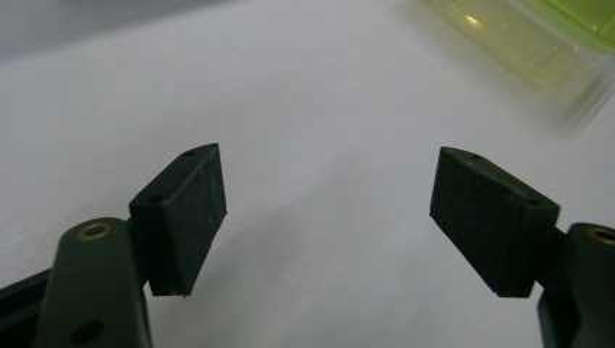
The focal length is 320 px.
Depth-wise, of point (34, 108) and the container at (535, 36), the nearer is point (34, 108).
From the container at (535, 36) to point (174, 273) it is 34.1 centimetres.
Measured from the camera, point (419, 115) is 19.7 centimetres away.
In this image, the depth of point (174, 273) is roughly 7.5 centimetres.
From where the picture was taken, point (51, 108) is about 14.7 centimetres away.
The camera is separated from point (60, 132) by 14.2 centimetres.
